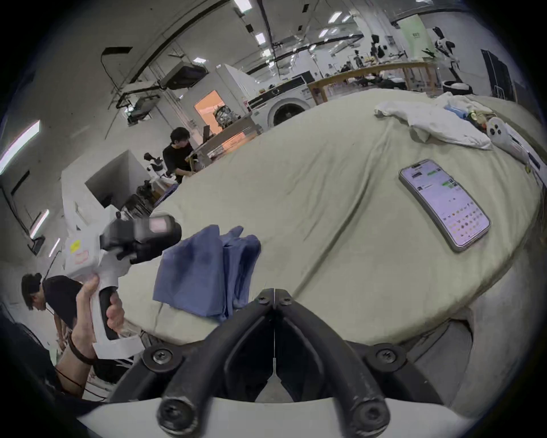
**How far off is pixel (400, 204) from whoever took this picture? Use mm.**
Looks like 171 millimeters.

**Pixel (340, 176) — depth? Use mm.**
Roughly 270 millimeters.

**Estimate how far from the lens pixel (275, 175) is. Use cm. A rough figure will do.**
It's about 40 centimeters away.

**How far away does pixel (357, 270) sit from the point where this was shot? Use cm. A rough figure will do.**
Looks like 16 centimeters.

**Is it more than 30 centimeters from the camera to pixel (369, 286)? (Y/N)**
N

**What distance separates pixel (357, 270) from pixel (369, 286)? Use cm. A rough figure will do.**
Roughly 2 centimeters.

